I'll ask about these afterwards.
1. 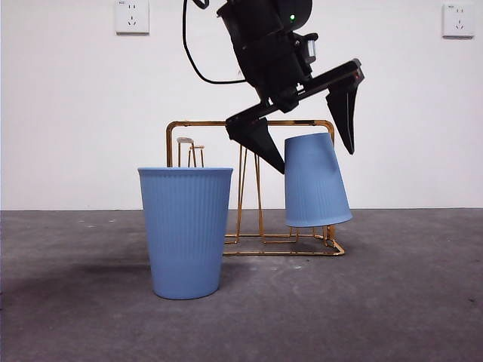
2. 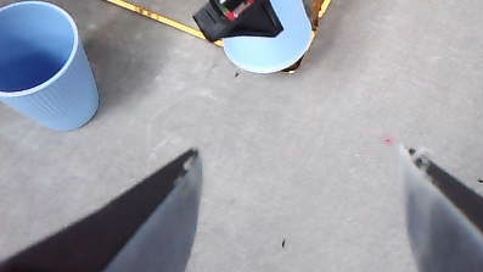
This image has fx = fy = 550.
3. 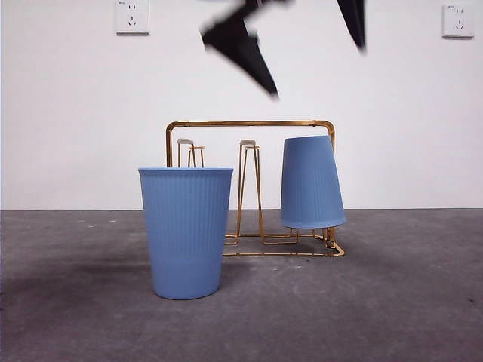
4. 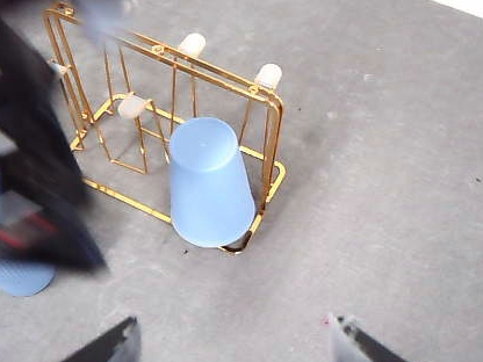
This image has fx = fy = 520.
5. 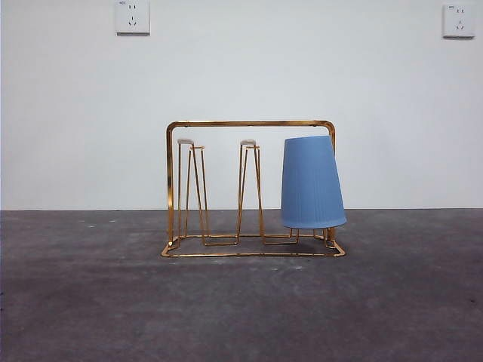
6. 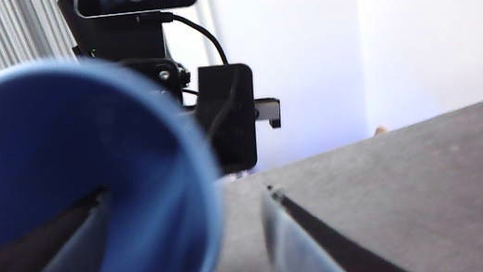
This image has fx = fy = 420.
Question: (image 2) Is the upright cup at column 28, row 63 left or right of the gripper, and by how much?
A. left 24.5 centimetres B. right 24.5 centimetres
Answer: A.

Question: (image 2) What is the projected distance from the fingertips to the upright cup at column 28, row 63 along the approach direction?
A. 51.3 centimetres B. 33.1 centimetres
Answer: B.

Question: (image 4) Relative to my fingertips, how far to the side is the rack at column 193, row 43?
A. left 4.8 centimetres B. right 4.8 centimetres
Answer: A.

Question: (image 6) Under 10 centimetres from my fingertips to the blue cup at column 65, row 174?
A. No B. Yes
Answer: B.

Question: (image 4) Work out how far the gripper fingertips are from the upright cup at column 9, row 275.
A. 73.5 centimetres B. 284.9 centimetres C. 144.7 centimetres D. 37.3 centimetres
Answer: D.

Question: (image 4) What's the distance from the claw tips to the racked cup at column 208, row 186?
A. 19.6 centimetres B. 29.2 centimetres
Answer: B.

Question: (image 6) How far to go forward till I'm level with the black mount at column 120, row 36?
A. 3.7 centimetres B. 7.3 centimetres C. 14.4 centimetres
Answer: C.

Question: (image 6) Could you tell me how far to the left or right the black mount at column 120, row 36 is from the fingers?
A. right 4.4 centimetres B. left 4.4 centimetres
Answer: B.

